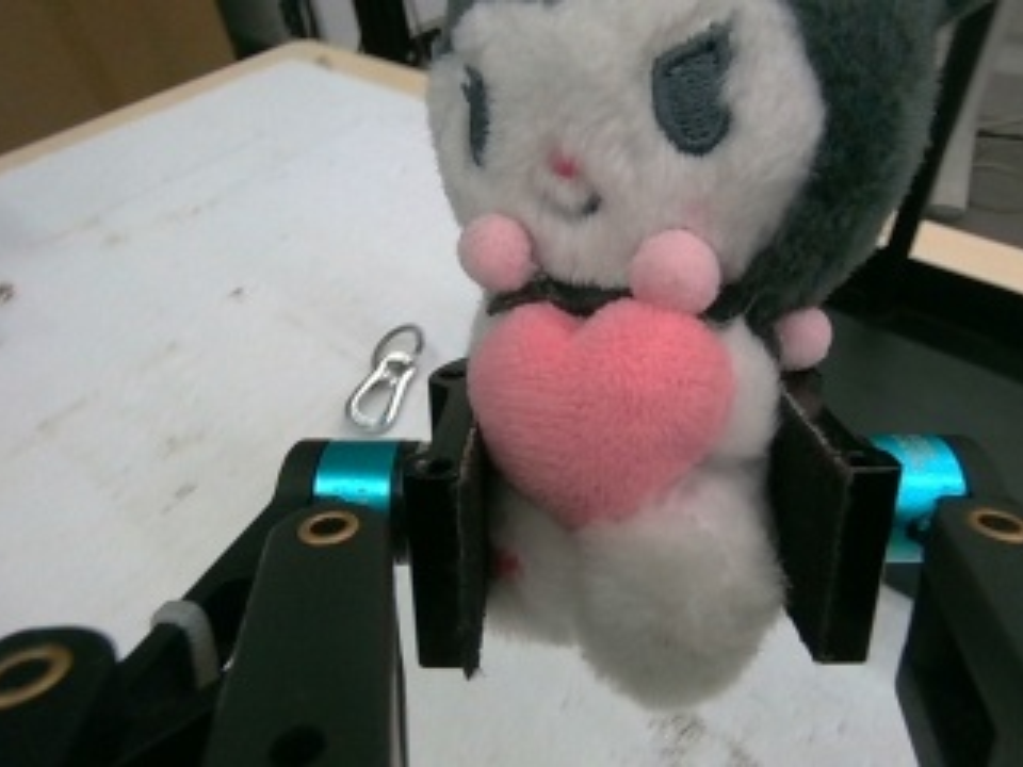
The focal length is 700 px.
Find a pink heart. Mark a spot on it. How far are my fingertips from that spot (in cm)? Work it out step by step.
Where the fingertips would meet: at (601, 423), depth ≈ 11.2 cm
Pink heart: at (621, 321), depth ≈ 7.8 cm
Forward = object depth - fingertip depth = 7.8 - 11.2 = -3.4 cm
Right of the fingertips ≈ 0.0 cm
Down from the fingertips ≈ -1.3 cm
Total distance = sqrt(forward^2 + right^2 + down^2) = sqrt((-3.4)^2 + 0.0^2 + (-1.3)^2) = 3.6 cm
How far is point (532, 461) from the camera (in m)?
0.08
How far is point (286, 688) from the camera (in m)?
0.05
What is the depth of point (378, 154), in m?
0.51
